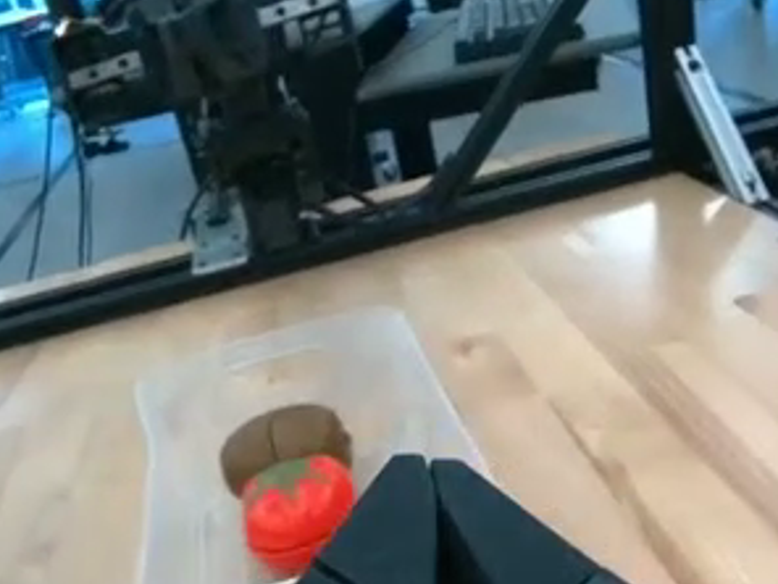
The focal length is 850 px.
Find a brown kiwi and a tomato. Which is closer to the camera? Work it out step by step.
Brown kiwi: pixel (295, 430), depth ≈ 41.7 cm
Tomato: pixel (295, 495), depth ≈ 35.3 cm
Compare the depths: 35.3 < 41.7
Closer: tomato
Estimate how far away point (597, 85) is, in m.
1.037
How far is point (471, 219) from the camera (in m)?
0.754
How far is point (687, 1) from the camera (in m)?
0.709
